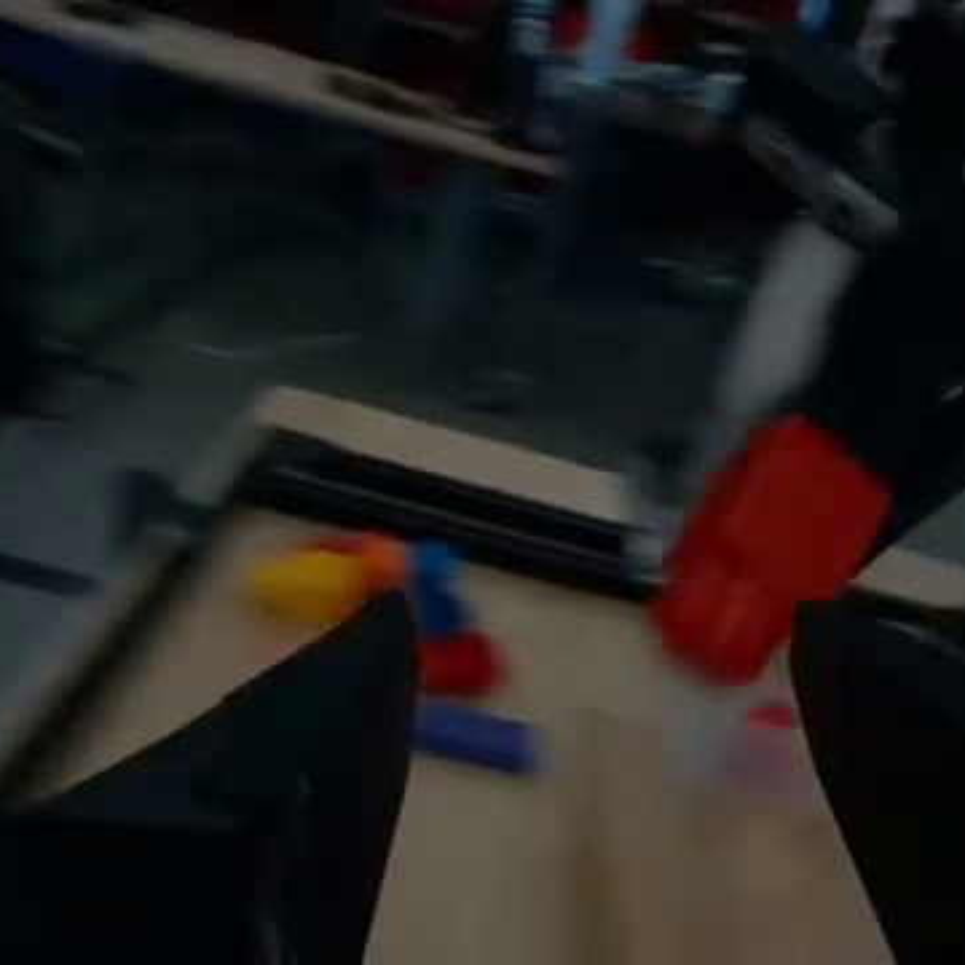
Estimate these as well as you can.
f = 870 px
how far do I still have to push forward to be even with the blue block at (x=465, y=735)
Answer:
298 mm
For the blue block at (x=465, y=735), what's the left/right correction for the gripper?
Answer:
Left 51 mm
